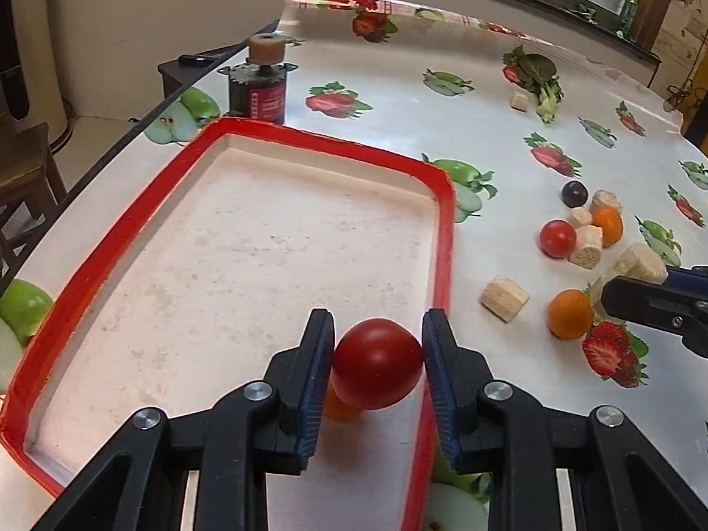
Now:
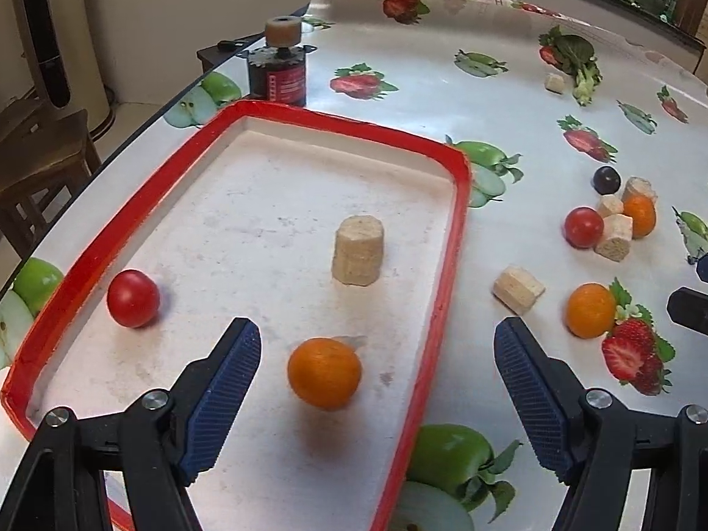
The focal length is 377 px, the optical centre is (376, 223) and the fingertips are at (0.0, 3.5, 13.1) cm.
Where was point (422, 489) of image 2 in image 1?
[439, 489]
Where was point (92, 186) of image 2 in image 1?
[74, 205]
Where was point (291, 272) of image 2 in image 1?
[289, 290]
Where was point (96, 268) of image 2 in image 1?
[88, 290]
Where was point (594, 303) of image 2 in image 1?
[574, 307]
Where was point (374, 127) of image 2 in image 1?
[359, 146]
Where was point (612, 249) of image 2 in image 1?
[584, 258]
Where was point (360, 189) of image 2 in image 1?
[345, 207]
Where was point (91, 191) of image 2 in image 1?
[73, 210]
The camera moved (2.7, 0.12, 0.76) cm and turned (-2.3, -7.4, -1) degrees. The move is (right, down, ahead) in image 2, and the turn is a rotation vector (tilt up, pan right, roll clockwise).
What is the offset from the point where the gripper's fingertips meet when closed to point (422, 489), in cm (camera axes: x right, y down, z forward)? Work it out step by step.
Same point in image 1: (439, 489)
Lens distortion: noticeable, but triangulation still works here
Without the rotation = (439, 489) rotated by (2.3, 7.4, 1) degrees = (483, 476)
Disparity in x = 483 − 422 = 61 px
Pixels from centre = 483 − 376 = 107 px
Depth = (focal length × move right − pixels from centre × move ahead) ÷ disparity = (377 × 2.7 − 107 × 0.76) ÷ 61 = (1017.9 − 81.32) ÷ 61 = 936.58 ÷ 61 = 15.4 cm
Right of the camera ≈ 2.4 cm
Down from the camera ≈ 13.5 cm
Offset = (right, down, depth) − fingertips = (2.4, 13.5, 15.4) − (0.0, 3.5, 13.1) = (2.4, 10.0, 2.3) cm
Would the fingertips close on that exact spot? no
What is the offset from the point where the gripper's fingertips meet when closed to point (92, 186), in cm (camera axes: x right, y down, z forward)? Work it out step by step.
Same point in image 1: (74, 205)
Lens distortion: noticeable, but triangulation still works here
Without the rotation = (74, 205) rotated by (2.3, 7.4, 1) degrees = (147, 188)
Disparity in x = 147 − 92 = 55 px
Pixels from centre = 147 − 376 = -229 px
Depth = (focal length × move right − pixels from centre × move ahead) ÷ disparity = (377 × 2.7 − (-229) × 0.76) ÷ 55 = (1017.9 − (-174.04)) ÷ 55 = 1191.94 ÷ 55 = 21.7 cm
Right of the camera ≈ -20.8 cm
Down from the camera ≈ -2.6 cm
Offset = (right, down, depth) − fingertips = (-20.8, -2.6, 21.7) − (0.0, 3.5, 13.1) = (-20.8, -6.1, 8.6) cm
Would the fingertips close on that exact spot? no
